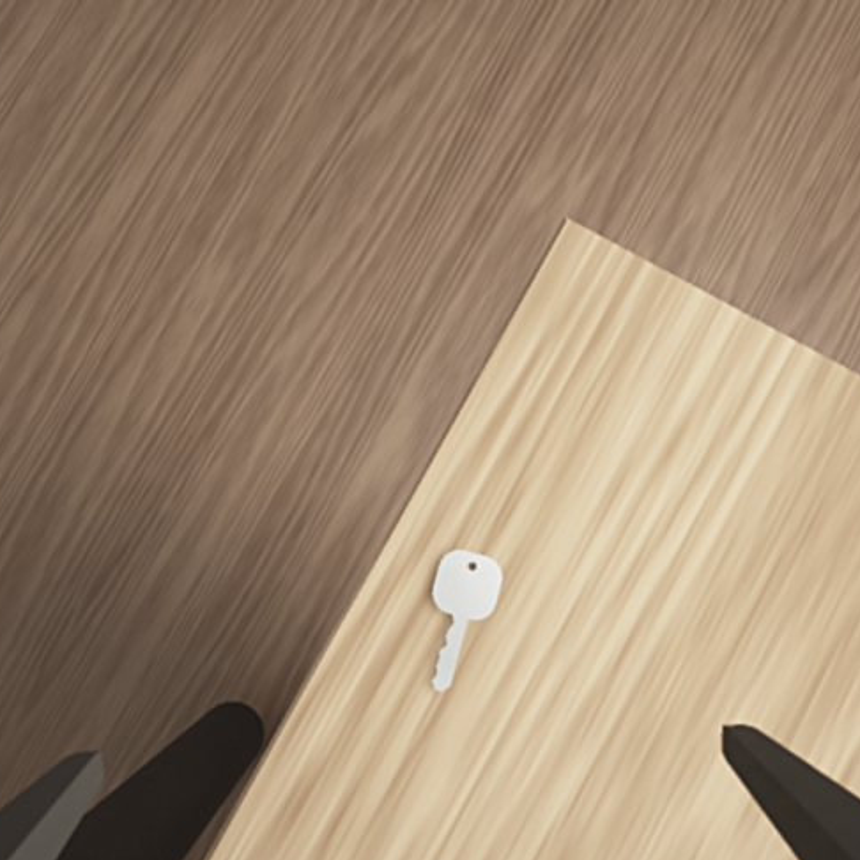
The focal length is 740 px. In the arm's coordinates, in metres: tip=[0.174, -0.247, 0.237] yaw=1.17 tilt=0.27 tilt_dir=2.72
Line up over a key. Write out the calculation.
Key: at (462, 602)
Going straight down, the gripper lands at: (404, 608)
Offset right in the image ≈ 0.024 m
Offset up in the image ≈ 0.003 m
Image right, in the arm's axes = (cos(yaw), sin(yaw)) = (cos(1.17), sin(1.17)) = (0.390, 0.921)
Image up, in the arm's axes = (-sin(yaw), cos(yaw)) = (-0.921, 0.390)
Move = offset right · image right + offset up · image up = 0.024 · (0.390, 0.921) + 0.003 · (-0.921, 0.390) = (0.007, 0.023) m
New position = tip + move = (0.174, -0.247) + (0.007, 0.023) = (0.181, -0.224) m
Distance to move = √(0.007² + 0.023²) = 0.024 m
Lined up before moving (within 0.02 m)? 0.024 ≥ 0.02, so no
